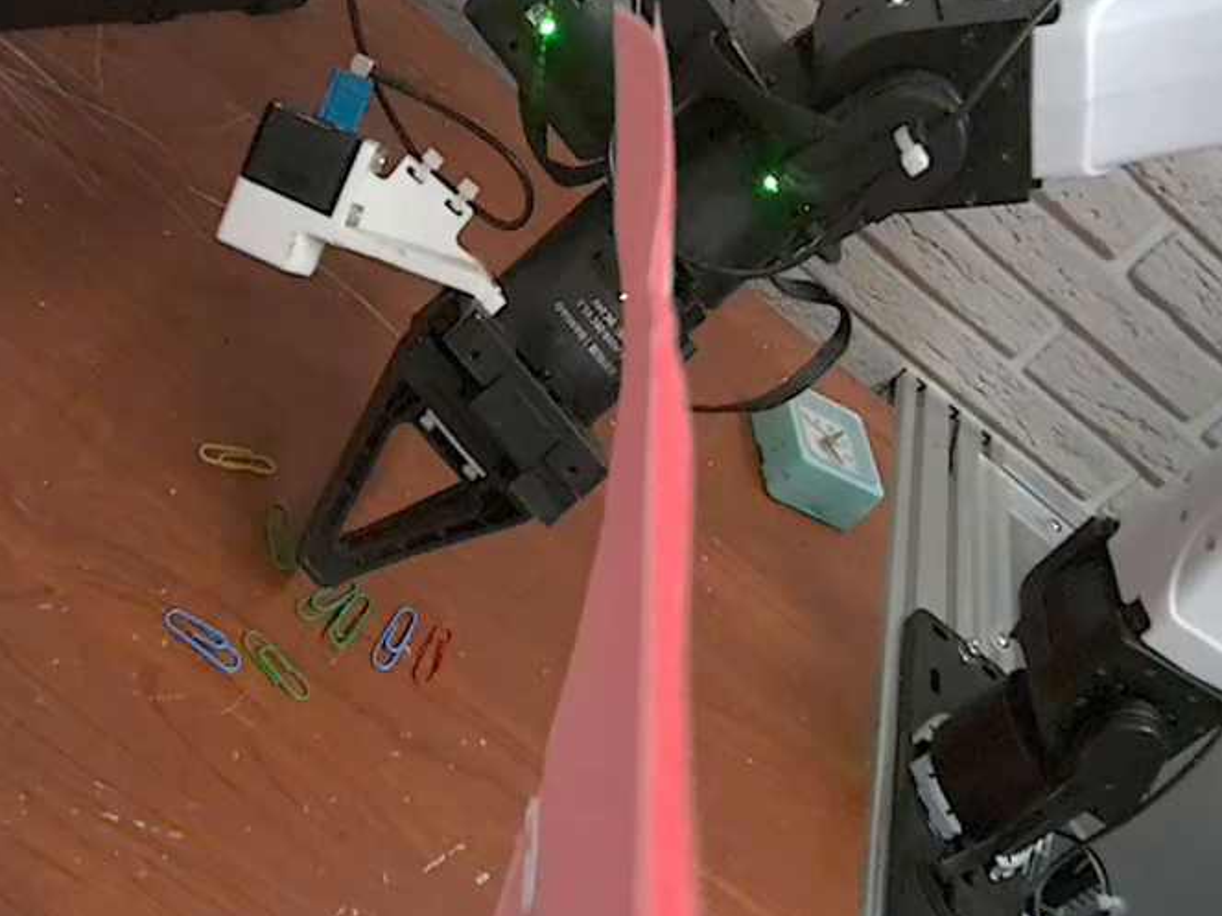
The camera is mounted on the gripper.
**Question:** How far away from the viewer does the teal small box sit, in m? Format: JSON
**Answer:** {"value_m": 0.634}

